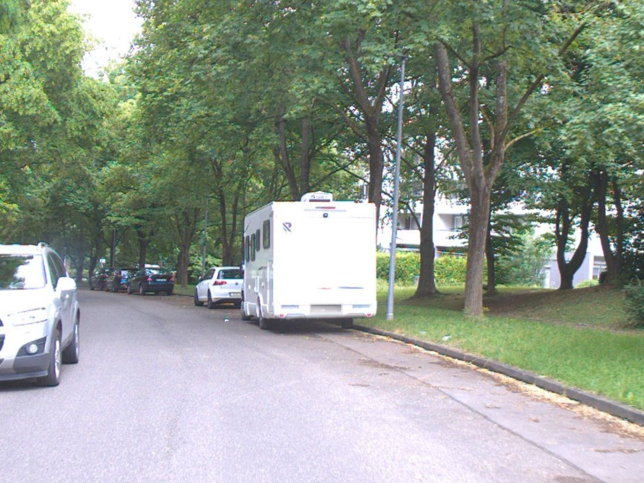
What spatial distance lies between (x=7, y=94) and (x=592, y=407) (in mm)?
27037

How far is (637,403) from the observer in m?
10.0

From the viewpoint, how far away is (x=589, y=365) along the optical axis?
499 inches

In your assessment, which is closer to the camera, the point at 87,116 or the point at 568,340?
the point at 568,340

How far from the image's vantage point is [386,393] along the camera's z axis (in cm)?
1174

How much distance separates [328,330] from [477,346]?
23.4 feet

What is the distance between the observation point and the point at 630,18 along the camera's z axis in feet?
40.7

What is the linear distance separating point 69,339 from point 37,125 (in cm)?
2873

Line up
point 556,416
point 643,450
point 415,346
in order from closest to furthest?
1. point 643,450
2. point 556,416
3. point 415,346

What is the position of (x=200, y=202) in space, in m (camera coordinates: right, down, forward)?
(-6.42, -1.93, 51.87)

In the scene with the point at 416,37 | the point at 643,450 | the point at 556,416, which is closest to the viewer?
the point at 643,450

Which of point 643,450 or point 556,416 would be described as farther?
point 556,416

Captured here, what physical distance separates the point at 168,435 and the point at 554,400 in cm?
466

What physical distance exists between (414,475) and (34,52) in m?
30.9

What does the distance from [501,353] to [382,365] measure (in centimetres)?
180

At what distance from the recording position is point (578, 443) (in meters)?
8.53

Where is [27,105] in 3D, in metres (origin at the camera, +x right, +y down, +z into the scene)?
(-10.00, -4.39, 33.29)

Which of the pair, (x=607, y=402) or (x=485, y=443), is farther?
(x=607, y=402)

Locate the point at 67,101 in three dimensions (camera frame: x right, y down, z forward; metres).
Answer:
(-9.57, -5.01, 36.88)

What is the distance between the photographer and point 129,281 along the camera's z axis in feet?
185

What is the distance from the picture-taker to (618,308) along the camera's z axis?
29460 millimetres

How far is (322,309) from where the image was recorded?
21.3 metres

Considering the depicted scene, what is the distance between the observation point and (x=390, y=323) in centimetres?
2242
